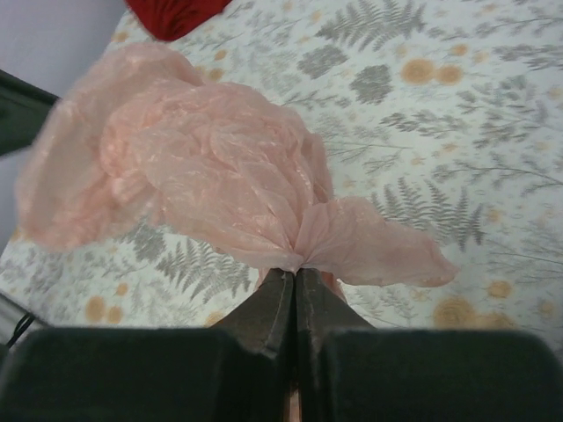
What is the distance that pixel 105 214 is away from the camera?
0.20m

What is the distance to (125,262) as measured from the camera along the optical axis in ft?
1.92

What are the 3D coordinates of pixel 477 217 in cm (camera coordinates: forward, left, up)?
(41.7, -22.0, -0.7)

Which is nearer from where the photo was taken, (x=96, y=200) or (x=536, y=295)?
(x=96, y=200)

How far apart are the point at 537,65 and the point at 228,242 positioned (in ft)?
1.56

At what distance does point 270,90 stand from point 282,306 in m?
0.52

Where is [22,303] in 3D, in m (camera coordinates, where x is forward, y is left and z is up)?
(0.643, 0.430, -0.154)

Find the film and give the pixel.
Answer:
[211, 167]

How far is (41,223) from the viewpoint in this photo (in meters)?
0.19

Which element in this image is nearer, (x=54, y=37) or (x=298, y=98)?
(x=298, y=98)

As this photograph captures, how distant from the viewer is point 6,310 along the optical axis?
647 mm

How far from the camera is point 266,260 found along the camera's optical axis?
135 mm

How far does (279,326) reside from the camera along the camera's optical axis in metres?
0.08

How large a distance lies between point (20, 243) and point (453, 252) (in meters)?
0.71

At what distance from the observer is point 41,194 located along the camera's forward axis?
0.19 meters

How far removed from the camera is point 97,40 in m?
0.78

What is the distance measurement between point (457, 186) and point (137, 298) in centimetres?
45.9

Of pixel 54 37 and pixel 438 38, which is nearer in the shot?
pixel 438 38
